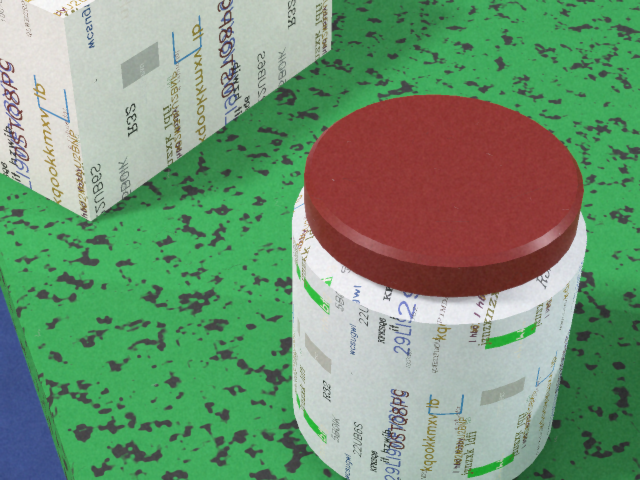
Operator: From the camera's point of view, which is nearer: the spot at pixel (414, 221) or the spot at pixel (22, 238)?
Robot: the spot at pixel (414, 221)
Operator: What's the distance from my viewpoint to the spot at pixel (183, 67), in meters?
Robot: 0.525 metres
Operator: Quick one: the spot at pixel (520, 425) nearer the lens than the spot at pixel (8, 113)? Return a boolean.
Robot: true
